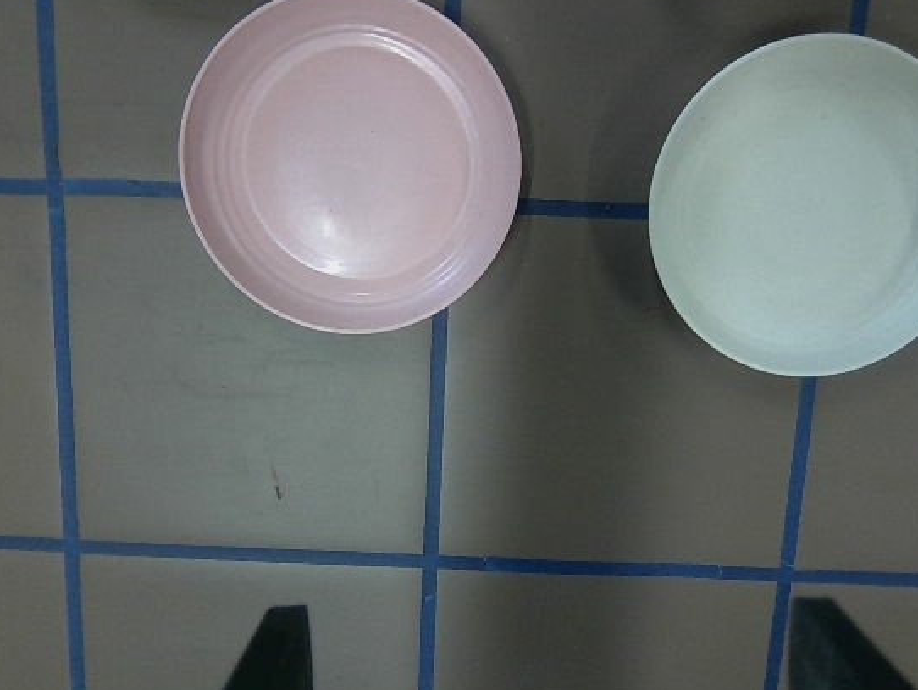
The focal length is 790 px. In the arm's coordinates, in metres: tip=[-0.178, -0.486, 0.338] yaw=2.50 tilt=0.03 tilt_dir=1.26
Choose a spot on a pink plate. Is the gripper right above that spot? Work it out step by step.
Pink plate: pixel (349, 146)
Going straight down, the gripper lands at: (502, 351)
Error right in the picture ≈ -0.091 m
Error up in the picture ≈ 0.130 m
Picture right, in the arm's axes = (cos(yaw), sin(yaw)) = (cos(2.50), sin(2.50)) = (-0.801, 0.598)
Picture up, in the arm's axes = (-sin(yaw), cos(yaw)) = (-0.598, -0.801)
Move = error right × picture right + error up × picture up = -0.091 × (-0.801, 0.598) + 0.130 × (-0.598, -0.801) = (-0.005, -0.159) m
Target = tip + move = (-0.178, -0.486) + (-0.005, -0.159) = (-0.183, -0.645) m
Distance to move = √((-0.005)² + (-0.159)²) = 0.159 m
Lined up (within 0.02 m)? 0.159 ≥ 0.02, so no
